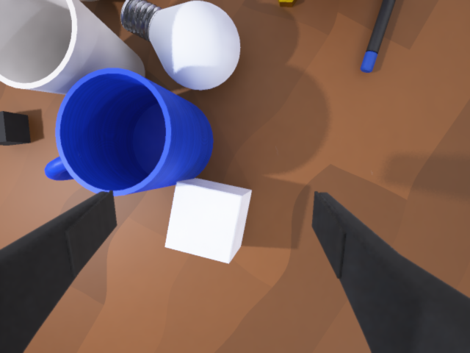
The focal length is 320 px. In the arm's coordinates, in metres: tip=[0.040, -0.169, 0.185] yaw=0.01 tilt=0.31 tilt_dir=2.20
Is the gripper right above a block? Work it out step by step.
Block: pixel (208, 218)
Going straight down, the gripper lands at: (253, 186)
Offset right in the image ≈ -0.024 m
Offset up in the image ≈ -0.019 m
Image right, in the arm's axes = (cos(yaw), sin(yaw)) = (cos(0.01), sin(0.01)) = (1.000, 0.010)
Image up, in the arm's axes = (-sin(yaw), cos(yaw)) = (-0.010, 1.000)
Move = offset right · image right + offset up · image up = -0.024 · (1.000, 0.010) + (-0.019) · (-0.010, 1.000) = (-0.024, -0.019) m
Target = tip + move = (0.040, -0.169) + (-0.024, -0.019) = (0.016, -0.188) m
Length of the move = √((-0.024)² + (-0.019)²) = 0.031 m
Lined up (within 0.02 m)? 0.031 ≥ 0.02, so no
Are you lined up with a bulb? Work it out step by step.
Bulb: pixel (187, 40)
Going straight down, the gripper lands at: (253, 186)
Offset right in the image ≈ -0.034 m
Offset up in the image ≈ 0.096 m
Image right, in the arm's axes = (cos(yaw), sin(yaw)) = (cos(0.01), sin(0.01)) = (1.000, 0.010)
Image up, in the arm's axes = (-sin(yaw), cos(yaw)) = (-0.010, 1.000)
Move = offset right · image right + offset up · image up = -0.034 · (1.000, 0.010) + 0.096 · (-0.010, 1.000) = (-0.035, 0.096) m
Target = tip + move = (0.040, -0.169) + (-0.035, 0.096) = (0.005, -0.073) m
Length of the move = √((-0.035)² + 0.096²) = 0.102 m
Lined up (within 0.02 m)? 0.102 ≥ 0.02, so no
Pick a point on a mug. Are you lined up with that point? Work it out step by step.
Mug: pixel (128, 134)
Going straight down, the gripper lands at: (253, 186)
Offset right in the image ≈ -0.103 m
Offset up in the image ≈ 0.042 m
Image right, in the arm's axes = (cos(yaw), sin(yaw)) = (cos(0.01), sin(0.01)) = (1.000, 0.010)
Image up, in the arm's axes = (-sin(yaw), cos(yaw)) = (-0.010, 1.000)
Move = offset right · image right + offset up · image up = -0.103 · (1.000, 0.010) + 0.042 · (-0.010, 1.000) = (-0.103, 0.041) m
Target = tip + move = (0.040, -0.169) + (-0.103, 0.041) = (-0.063, -0.128) m
Length of the move = √((-0.103)² + 0.041²) = 0.111 m
Lined up (within 0.02 m)? 0.111 ≥ 0.02, so no
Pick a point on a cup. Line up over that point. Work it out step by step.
Cup: pixel (48, 43)
Going straight down, the gripper lands at: (253, 186)
Offset right in the image ≈ -0.138 m
Offset up in the image ≈ 0.103 m
Image right, in the arm's axes = (cos(yaw), sin(yaw)) = (cos(0.01), sin(0.01)) = (1.000, 0.010)
Image up, in the arm's axes = (-sin(yaw), cos(yaw)) = (-0.010, 1.000)
Move = offset right · image right + offset up · image up = -0.138 · (1.000, 0.010) + 0.103 · (-0.010, 1.000) = (-0.139, 0.102) m
Target = tip + move = (0.040, -0.169) + (-0.139, 0.102) = (-0.099, -0.067) m
Length of the move = √((-0.139)² + 0.102²) = 0.172 m
Lined up already (within 0.02 m)? 0.172 ≥ 0.02, so no
